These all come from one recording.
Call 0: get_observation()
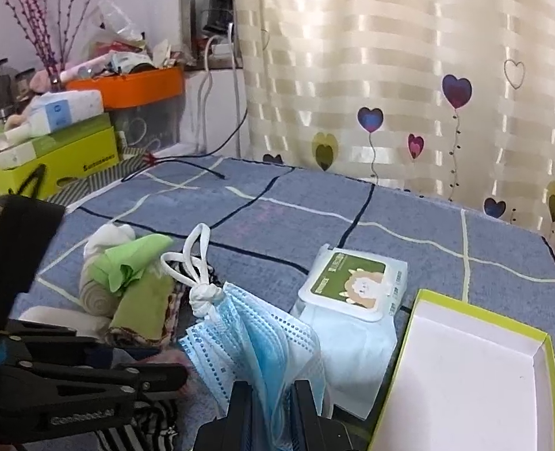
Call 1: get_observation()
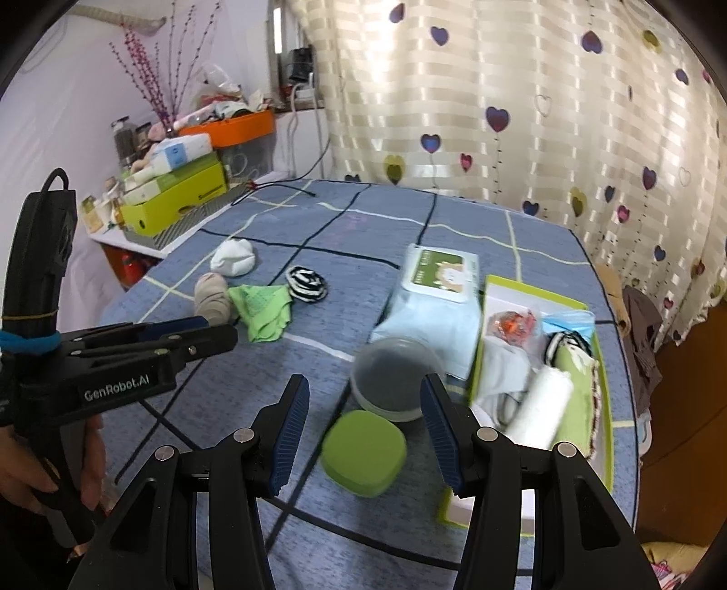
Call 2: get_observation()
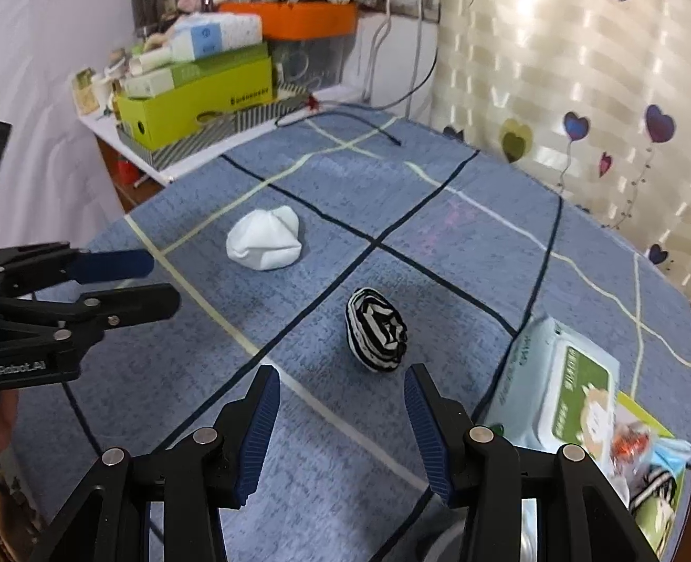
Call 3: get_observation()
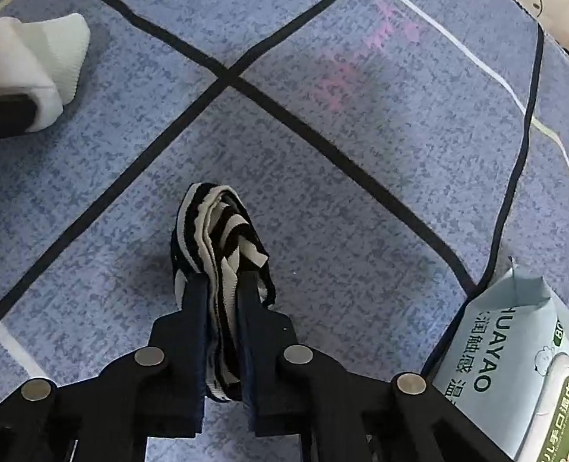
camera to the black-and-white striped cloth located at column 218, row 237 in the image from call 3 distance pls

about 4.9 in

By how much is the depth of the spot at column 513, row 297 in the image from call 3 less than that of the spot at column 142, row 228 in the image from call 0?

13.6 in

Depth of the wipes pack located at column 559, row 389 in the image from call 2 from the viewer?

about 6.5 in

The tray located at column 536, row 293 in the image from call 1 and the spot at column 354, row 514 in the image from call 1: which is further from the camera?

the tray located at column 536, row 293 in the image from call 1

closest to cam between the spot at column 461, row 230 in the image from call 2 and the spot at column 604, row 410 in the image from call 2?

the spot at column 604, row 410 in the image from call 2

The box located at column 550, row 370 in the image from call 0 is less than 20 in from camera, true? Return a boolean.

true

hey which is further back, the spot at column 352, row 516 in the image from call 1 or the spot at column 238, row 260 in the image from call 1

the spot at column 238, row 260 in the image from call 1

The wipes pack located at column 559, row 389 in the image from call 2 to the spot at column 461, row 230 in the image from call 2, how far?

about 8.8 in

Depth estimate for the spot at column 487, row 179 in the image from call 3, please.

about 7.6 in

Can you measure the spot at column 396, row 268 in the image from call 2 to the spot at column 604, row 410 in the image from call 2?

about 8.7 in

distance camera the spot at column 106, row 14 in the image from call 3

about 6.3 in

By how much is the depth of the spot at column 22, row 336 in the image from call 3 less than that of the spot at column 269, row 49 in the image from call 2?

15.0 in

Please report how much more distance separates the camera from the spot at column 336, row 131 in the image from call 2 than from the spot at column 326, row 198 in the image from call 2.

about 4.4 in

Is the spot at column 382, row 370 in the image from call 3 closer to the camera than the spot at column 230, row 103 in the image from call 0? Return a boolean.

true

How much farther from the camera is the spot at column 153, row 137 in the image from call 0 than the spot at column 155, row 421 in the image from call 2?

25.4 in

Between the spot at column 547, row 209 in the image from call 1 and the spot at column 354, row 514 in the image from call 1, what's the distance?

about 28.9 in

